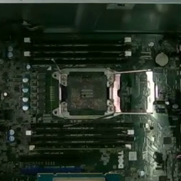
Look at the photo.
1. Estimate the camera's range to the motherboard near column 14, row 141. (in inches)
16.0 inches.
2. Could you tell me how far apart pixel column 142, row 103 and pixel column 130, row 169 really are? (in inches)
4.0 inches.
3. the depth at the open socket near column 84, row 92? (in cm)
42.4 centimeters.
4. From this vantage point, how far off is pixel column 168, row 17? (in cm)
35.5 centimeters.
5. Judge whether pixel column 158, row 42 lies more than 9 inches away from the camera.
Yes.
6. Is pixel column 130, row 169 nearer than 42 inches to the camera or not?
Yes.
